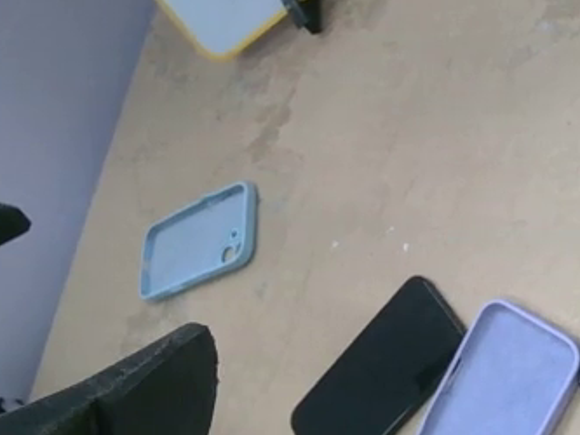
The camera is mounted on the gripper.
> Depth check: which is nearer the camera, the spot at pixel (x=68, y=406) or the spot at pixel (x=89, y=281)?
The spot at pixel (x=68, y=406).
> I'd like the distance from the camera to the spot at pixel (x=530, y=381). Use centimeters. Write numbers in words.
Forty-one centimetres.
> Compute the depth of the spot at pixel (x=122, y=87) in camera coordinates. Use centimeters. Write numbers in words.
Ninety-three centimetres.
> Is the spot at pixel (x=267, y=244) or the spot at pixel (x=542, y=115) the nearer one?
The spot at pixel (x=542, y=115).
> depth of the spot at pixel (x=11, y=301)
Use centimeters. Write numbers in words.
Eighty-eight centimetres.
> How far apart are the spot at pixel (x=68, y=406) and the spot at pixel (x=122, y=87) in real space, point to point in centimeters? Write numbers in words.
Eighty-six centimetres.
